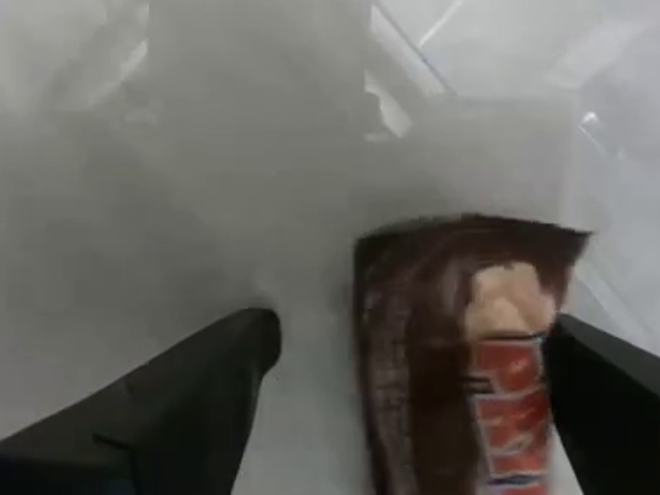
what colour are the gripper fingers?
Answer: The gripper fingers are black.
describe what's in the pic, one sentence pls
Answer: Two dark gripper fingers reach in from the bottom near a dark brown wrapper with red and tan printing, over a blurry grey-white background with some clear shiny plastic.
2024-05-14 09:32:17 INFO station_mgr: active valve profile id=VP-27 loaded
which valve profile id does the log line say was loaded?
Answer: The log says valve profile VP-27 was loaded.
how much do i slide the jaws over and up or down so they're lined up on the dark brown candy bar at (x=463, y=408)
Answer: Right 0.8cm, down 0.4cm
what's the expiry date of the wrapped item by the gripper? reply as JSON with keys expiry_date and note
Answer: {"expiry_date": null, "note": "can't tell the expiry date from this photo"}
